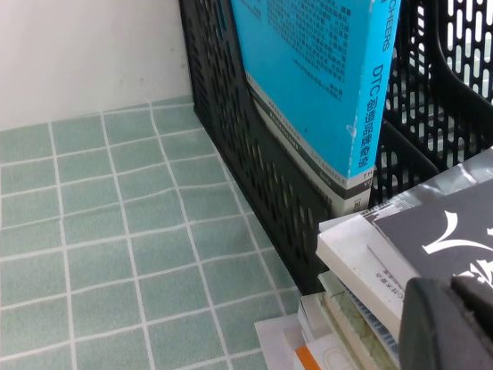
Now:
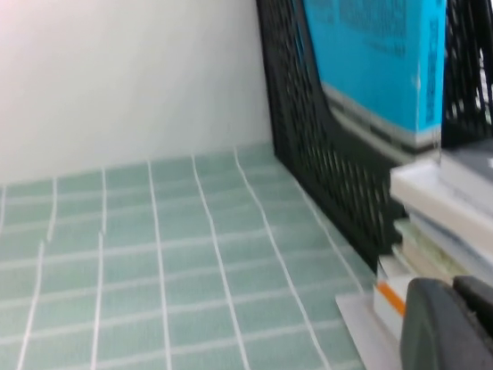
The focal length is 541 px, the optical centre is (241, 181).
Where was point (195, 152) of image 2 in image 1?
[105, 111]
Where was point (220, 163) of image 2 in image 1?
[134, 125]
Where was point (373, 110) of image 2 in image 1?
[302, 135]
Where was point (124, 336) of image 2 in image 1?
out of view
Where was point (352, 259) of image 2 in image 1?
[276, 263]
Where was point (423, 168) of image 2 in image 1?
[354, 227]
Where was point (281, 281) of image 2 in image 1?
[199, 295]
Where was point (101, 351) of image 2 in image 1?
out of view
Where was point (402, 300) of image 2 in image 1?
[325, 369]
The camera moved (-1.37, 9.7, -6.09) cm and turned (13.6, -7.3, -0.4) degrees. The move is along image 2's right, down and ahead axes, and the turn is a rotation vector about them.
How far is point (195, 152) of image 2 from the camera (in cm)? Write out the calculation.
Same point in image 1: (105, 111)
Lens distortion: small
Corrected for the turn = (105, 111) rotated by (-13.6, 7.3, 0.4) degrees = (177, 240)
Disparity in y = 240 - 152 = 88 px
Pixels from centre = 240 - 181 = 59 px
Depth = (focal length × move down - pixels from centre × move ahead) / disparity = (541 × 9.7 - 59 × (-6.09)) / 88 = (5247.7 - (-359.31)) / 88 = 5607.01 / 88 = 63.7 cm
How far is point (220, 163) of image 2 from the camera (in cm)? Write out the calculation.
Same point in image 1: (134, 125)
Lens distortion: small
Corrected for the turn = (134, 125) rotated by (-13.6, 7.3, 0.4) degrees = (204, 254)
Disparity in y = 254 - 163 = 91 px
Pixels from centre = 254 - 181 = 73 px
Depth = (focal length × move down - pixels from centre × move ahead) / disparity = (541 × 9.7 - 73 × (-6.09)) / 91 = (5247.7 - (-444.57)) / 91 = 5692.27 / 91 = 62.6 cm
